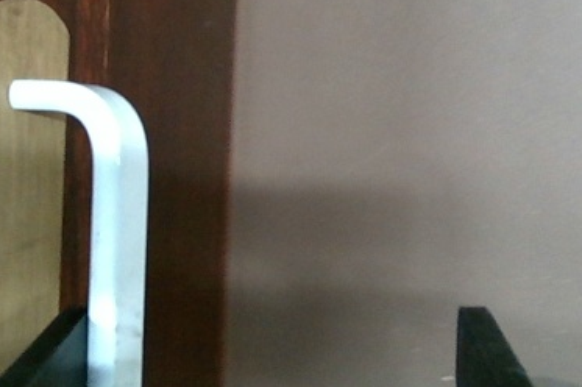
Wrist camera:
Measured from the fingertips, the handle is 0.047 m away.
